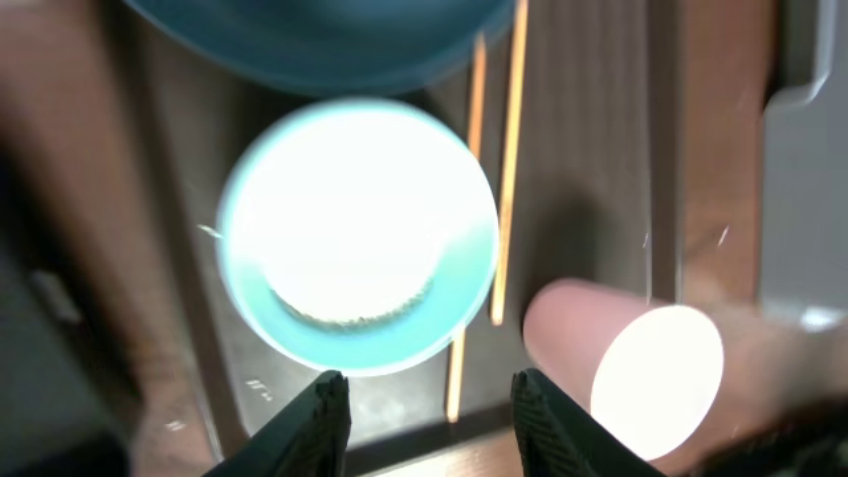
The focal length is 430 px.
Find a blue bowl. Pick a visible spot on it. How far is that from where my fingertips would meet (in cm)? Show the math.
Where the fingertips would meet: pixel (422, 391), depth ≈ 9.5 cm
Blue bowl: pixel (375, 350), depth ≈ 21.2 cm
Ahead = object depth − fingertip depth = 21.2 − 9.5 = 11.7 cm
Right of the fingertips ≈ -2.4 cm
Down from the fingertips ≈ 2.1 cm
Total distance = √(ahead² + right² + down²) = √(11.7² + (-2.4)² + 2.1²) = 12.1 cm
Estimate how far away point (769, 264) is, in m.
0.32
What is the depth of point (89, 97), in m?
0.19
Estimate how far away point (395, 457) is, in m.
0.26
